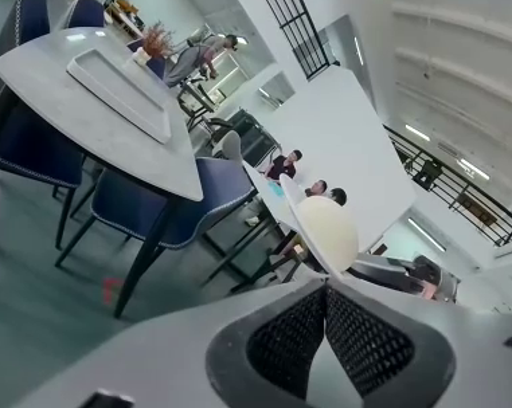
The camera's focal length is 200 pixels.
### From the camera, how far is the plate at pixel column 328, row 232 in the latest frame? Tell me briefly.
Approximately 0.7 feet.

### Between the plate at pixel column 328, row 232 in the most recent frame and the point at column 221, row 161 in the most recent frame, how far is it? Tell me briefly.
Approximately 3.1 feet.

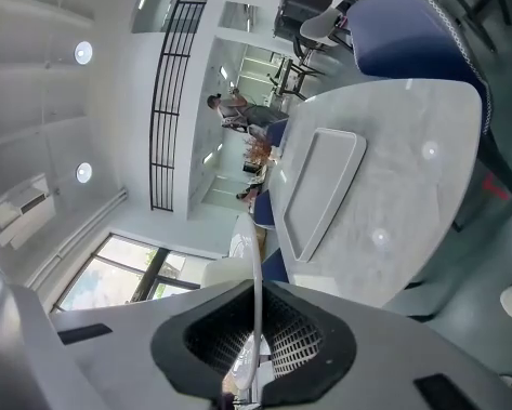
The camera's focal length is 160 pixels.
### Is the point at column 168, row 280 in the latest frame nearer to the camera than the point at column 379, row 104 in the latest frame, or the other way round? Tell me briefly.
Pretty sure it's the point at column 379, row 104 in the latest frame.

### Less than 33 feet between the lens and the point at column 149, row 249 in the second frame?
Yes

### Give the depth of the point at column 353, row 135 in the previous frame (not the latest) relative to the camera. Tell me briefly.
Depth: 9.8 feet.

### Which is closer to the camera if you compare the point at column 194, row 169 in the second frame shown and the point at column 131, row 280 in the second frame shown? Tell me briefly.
The point at column 131, row 280 in the second frame shown, it seems.

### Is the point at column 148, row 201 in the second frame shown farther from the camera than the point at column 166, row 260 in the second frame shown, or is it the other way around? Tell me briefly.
The point at column 148, row 201 in the second frame shown sits farther back.

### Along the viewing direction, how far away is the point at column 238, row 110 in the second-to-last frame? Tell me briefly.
Close to 13.8 feet.

